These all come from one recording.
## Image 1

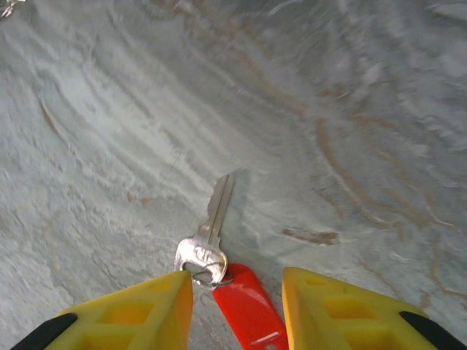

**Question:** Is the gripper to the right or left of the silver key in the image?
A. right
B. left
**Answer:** A

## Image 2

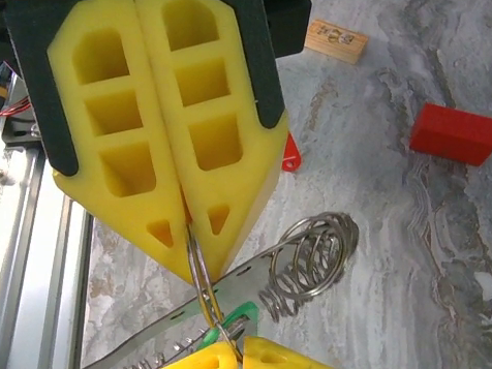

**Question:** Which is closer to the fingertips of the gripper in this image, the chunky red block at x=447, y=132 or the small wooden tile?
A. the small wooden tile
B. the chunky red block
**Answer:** B

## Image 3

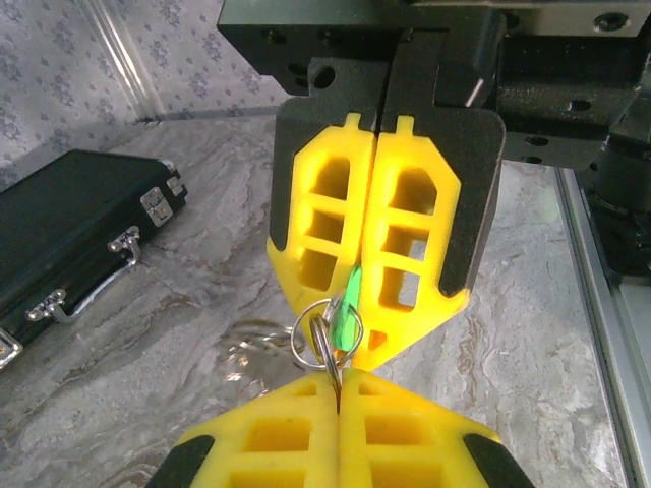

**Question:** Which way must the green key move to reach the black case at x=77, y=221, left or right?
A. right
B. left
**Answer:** B

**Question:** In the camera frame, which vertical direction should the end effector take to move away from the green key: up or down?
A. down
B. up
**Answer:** A

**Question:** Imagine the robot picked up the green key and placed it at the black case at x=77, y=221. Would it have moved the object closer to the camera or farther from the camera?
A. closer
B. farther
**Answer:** B

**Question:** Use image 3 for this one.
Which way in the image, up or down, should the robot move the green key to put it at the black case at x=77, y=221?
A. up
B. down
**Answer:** A

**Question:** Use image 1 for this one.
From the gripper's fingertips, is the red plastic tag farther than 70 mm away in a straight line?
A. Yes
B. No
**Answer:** B

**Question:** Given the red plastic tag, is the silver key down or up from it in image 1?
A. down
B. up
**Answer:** B

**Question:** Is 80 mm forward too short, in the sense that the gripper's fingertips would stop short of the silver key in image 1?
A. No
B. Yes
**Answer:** A

